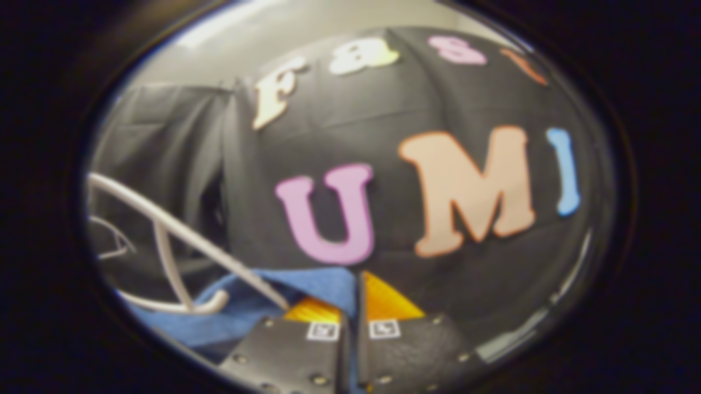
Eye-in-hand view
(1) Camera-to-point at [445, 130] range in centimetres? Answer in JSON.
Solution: {"result_cm": 32.8}
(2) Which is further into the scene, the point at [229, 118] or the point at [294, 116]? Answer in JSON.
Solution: {"result": "point at [229, 118]"}
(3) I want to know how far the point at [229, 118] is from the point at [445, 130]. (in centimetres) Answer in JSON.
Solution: {"result_cm": 91.3}
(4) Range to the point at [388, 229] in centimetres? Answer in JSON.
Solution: {"result_cm": 39.8}
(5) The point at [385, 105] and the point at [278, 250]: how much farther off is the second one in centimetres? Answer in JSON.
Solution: {"result_cm": 13.8}
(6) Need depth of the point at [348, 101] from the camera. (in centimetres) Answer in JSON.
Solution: {"result_cm": 40.8}
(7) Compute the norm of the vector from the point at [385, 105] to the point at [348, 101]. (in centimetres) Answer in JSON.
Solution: {"result_cm": 11.0}
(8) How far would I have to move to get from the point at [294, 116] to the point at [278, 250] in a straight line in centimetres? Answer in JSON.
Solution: {"result_cm": 49.2}
